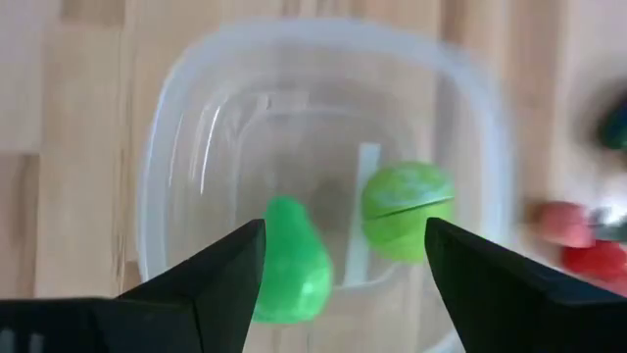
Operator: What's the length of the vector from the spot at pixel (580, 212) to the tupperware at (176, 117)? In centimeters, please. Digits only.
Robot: 25.4
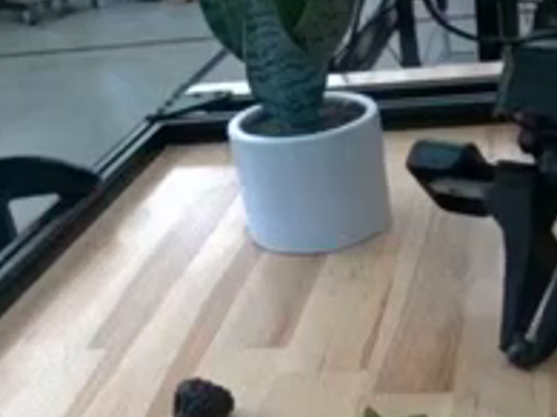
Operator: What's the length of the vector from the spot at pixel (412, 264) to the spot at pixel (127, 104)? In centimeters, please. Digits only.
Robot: 381.3
